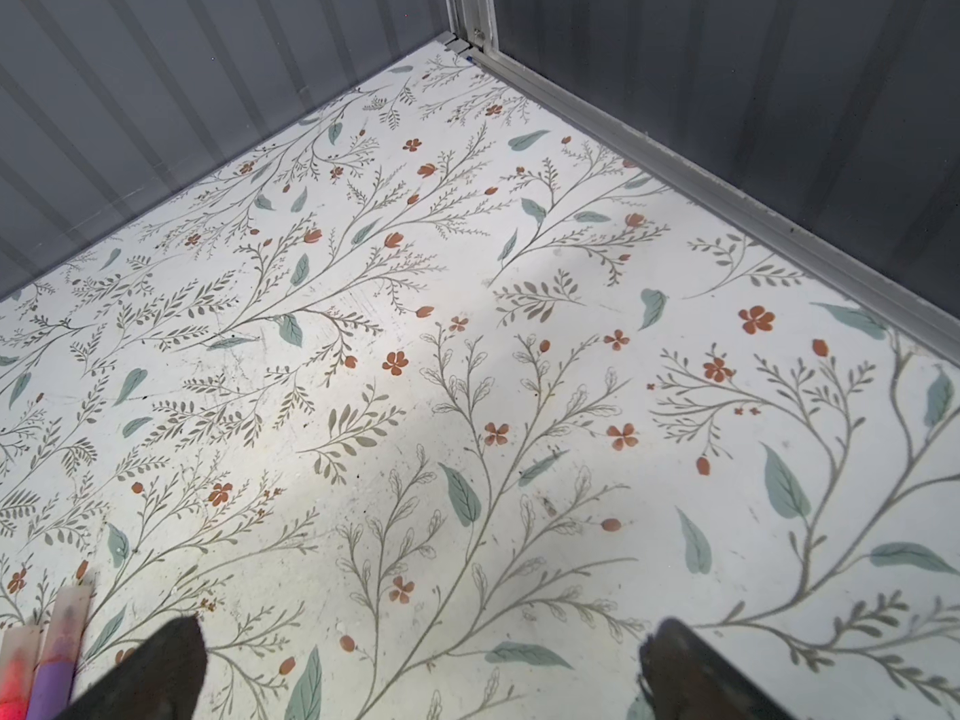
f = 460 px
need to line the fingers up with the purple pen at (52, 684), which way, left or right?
left

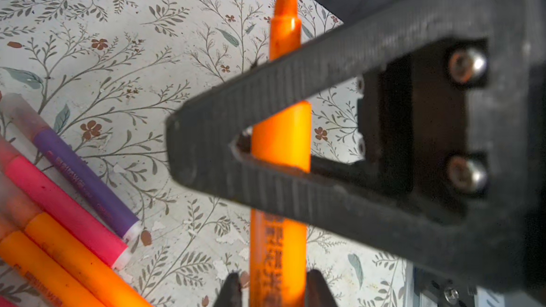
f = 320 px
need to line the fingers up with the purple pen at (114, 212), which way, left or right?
left

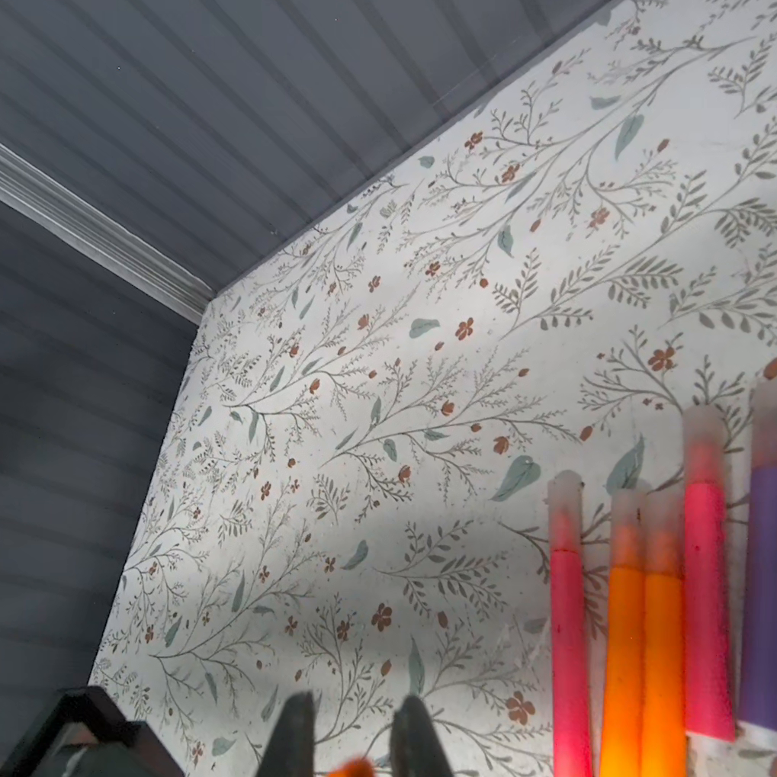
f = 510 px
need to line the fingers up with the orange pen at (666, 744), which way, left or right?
right

